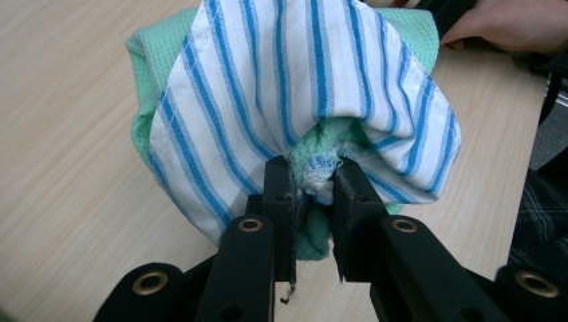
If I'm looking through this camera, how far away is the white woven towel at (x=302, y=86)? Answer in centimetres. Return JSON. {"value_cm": 8.2}
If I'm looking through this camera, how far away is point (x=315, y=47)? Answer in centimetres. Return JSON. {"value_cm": 8.2}
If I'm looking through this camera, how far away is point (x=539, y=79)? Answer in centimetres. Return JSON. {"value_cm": 31.9}
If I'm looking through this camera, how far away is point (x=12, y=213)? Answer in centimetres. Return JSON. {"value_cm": 22.6}
